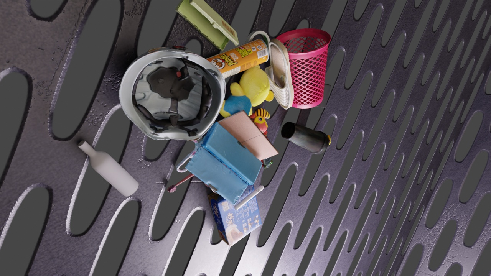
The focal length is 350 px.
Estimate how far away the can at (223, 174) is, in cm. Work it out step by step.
Opposite edges: (200, 164), (240, 194)
Physical span across the line of sight ≈ 16.8 cm
Span in pixels = √((240 - 200)² + (194 - 164)²) = 50 px
Depth = focal length · physical span / span in pixels = 350 · 16.8 / 50 = 117.6 cm
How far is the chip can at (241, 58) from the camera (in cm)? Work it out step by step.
Opposite edges: (214, 66), (267, 46)
Physical span across the line of sight ≈ 16.7 cm
Span in pixels = √((267 - 214)² + (66 - 46)²) = 57 px
Depth = focal length · physical span / span in pixels = 350 · 16.7 / 57 = 102.5 cm
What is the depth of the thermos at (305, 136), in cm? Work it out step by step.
Opposite edges: (282, 125), (327, 147)
Physical span across the line of sight ≈ 19.4 cm
Span in pixels = √((327 - 282)² + (147 - 125)²) = 50 px
Depth = focal length · physical span / span in pixels = 350 · 19.4 / 50 = 135.8 cm
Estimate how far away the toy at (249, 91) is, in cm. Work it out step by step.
Opposite edges: (219, 113), (268, 79)
Physical span across the line of sight ≈ 19.2 cm
Span in pixels = √((268 - 219)² + (113 - 79)²) = 60 px
Depth = focal length · physical span / span in pixels = 350 · 19.2 / 60 = 112.0 cm
